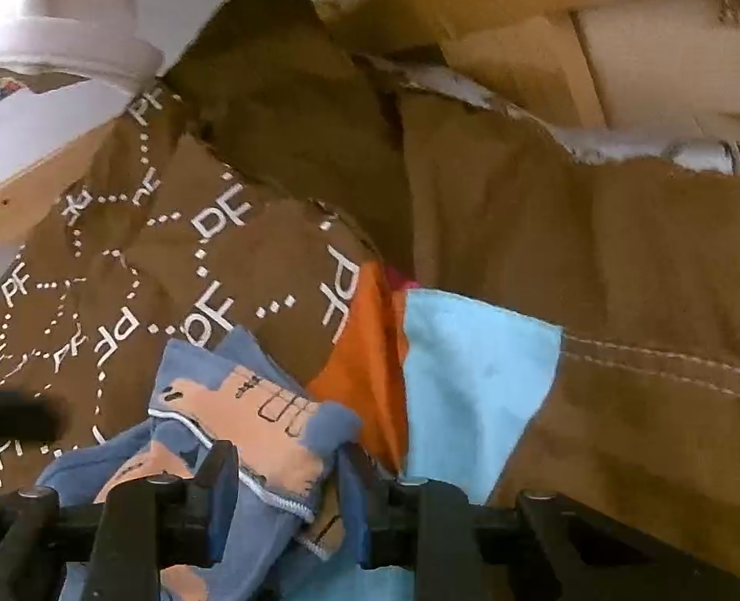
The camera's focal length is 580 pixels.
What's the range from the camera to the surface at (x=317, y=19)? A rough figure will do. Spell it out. Fifteen inches
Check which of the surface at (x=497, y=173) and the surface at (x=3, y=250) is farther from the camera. The surface at (x=3, y=250)
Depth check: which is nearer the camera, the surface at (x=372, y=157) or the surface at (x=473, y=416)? The surface at (x=473, y=416)
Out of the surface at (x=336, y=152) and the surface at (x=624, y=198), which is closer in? The surface at (x=624, y=198)
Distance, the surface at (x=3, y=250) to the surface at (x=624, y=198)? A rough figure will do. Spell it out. Twenty-one inches
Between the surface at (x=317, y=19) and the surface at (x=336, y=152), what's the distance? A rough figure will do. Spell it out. Five inches
